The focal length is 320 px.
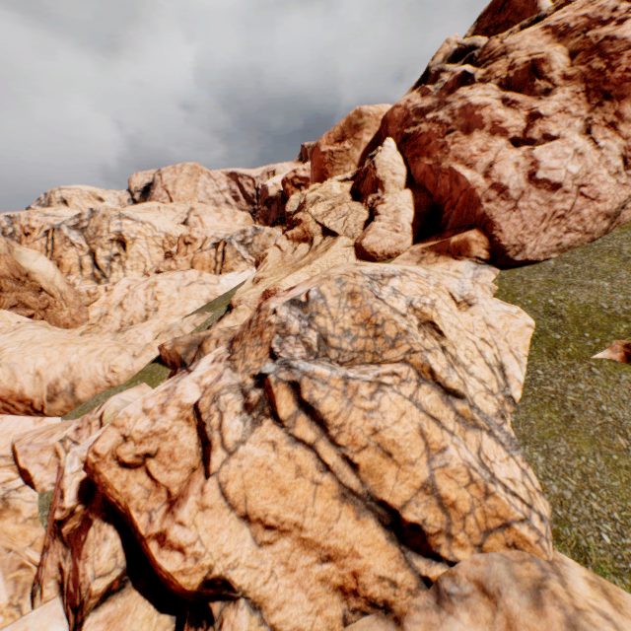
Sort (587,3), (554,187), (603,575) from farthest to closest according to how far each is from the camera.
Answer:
(587,3)
(554,187)
(603,575)

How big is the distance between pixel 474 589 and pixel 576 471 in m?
2.13

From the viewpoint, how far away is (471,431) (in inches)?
167

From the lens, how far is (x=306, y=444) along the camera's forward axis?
3873mm

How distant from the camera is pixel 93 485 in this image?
5.12 meters

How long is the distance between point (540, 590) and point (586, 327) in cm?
415

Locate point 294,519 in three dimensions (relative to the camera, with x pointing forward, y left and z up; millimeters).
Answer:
(3740, 251, -2414)

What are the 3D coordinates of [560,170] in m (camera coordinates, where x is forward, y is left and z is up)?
(6.88, -5.34, 3.17)

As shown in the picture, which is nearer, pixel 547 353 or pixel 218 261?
pixel 547 353

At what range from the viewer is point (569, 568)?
11.7ft

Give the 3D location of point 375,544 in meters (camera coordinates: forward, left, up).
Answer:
(3.73, -0.70, -2.71)

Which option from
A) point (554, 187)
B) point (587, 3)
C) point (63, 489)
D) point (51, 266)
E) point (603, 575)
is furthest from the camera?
point (51, 266)

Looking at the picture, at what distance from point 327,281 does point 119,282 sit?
33.0 meters

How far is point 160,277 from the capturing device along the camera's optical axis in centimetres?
1298

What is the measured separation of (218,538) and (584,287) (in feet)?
24.2

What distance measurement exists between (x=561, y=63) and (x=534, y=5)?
5.67m

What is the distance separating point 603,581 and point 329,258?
7.75 meters

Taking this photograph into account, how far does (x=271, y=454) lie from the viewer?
385 centimetres

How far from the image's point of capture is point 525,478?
4.18 m

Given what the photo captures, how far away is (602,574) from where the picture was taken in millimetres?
3551

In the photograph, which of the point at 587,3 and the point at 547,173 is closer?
the point at 547,173

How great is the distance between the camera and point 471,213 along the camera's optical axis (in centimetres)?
775
